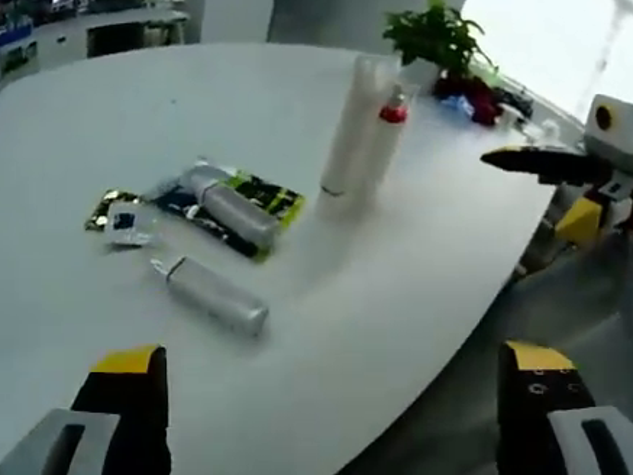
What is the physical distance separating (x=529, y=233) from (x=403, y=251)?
0.953 feet

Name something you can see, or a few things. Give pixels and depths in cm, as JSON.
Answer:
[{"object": "plant", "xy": [439, 35], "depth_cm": 81.3}]

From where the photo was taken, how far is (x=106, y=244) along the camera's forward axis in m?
0.252

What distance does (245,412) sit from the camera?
18.6cm

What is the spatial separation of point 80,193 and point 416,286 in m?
0.403

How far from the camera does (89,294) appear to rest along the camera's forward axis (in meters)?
0.211

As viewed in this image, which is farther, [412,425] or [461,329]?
[461,329]

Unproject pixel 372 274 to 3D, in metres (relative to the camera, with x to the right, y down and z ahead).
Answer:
(0.057, 0.038, 0.306)

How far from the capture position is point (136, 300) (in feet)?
0.734

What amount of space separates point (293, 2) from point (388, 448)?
367.8 centimetres

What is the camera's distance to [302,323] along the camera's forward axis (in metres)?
0.250

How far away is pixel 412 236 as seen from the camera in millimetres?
364

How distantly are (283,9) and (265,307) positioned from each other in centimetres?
366.7

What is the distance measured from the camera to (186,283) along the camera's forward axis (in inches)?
8.73

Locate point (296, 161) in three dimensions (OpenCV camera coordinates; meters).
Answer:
(-0.029, -0.108, 0.427)

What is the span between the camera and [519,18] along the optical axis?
1.427m

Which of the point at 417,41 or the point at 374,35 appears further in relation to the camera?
the point at 374,35

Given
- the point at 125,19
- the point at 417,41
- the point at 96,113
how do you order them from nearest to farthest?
the point at 96,113, the point at 417,41, the point at 125,19
